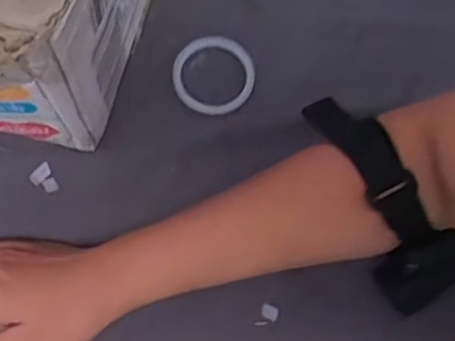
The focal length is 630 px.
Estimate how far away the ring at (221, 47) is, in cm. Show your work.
Endpoints: (171, 76), (255, 76)
Physical span ≈ 6.0 cm
Apparent span = 255 − 171 = 84 px
Distance from the camera = focal length × physical span / apparent span = 630 × 6.0 / 84 = 45.0 cm
